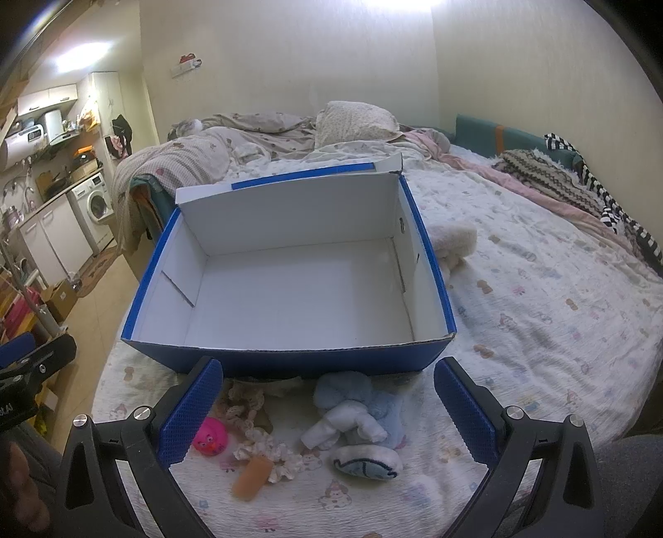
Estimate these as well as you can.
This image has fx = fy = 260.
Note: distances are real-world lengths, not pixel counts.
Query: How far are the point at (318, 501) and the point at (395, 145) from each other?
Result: 1.24 metres
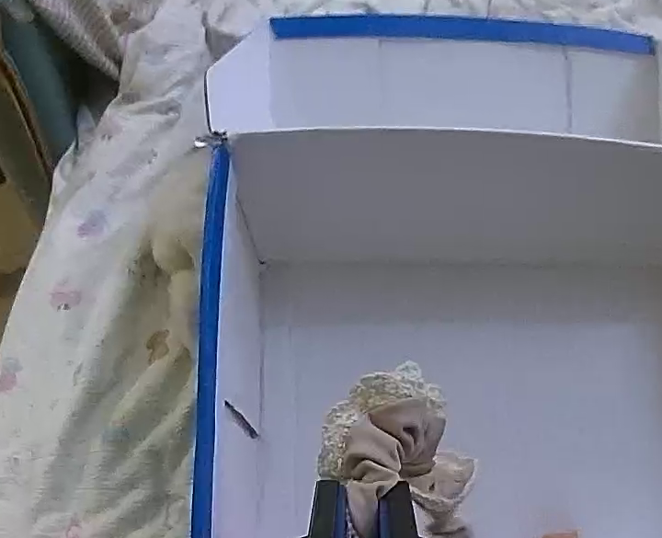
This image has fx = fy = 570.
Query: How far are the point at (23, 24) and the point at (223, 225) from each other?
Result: 0.36 metres
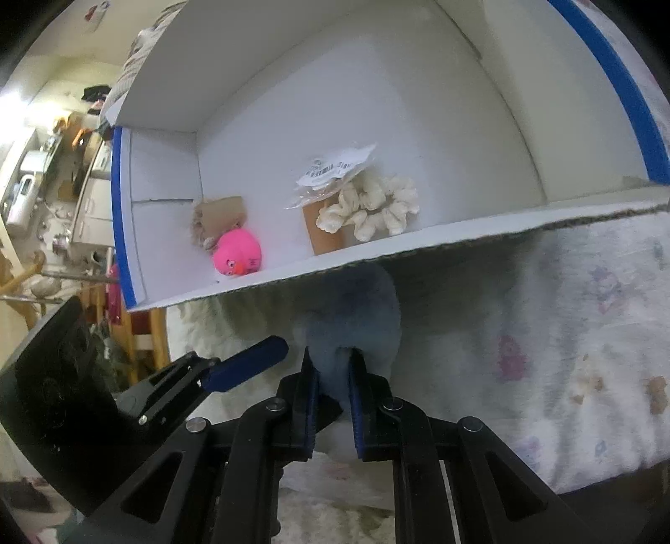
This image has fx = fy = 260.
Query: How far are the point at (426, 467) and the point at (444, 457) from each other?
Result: 0.02 metres
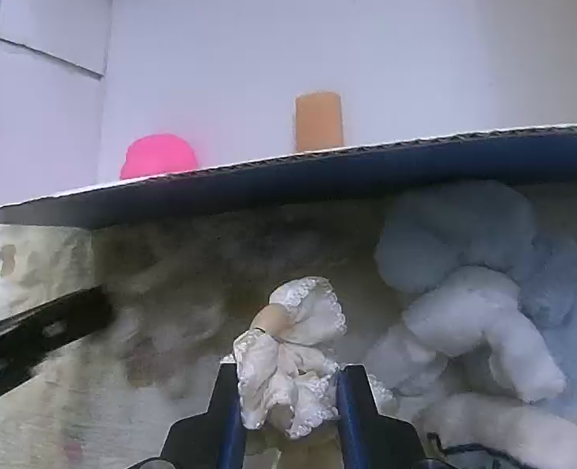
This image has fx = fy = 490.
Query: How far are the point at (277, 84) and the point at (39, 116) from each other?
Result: 0.15 metres
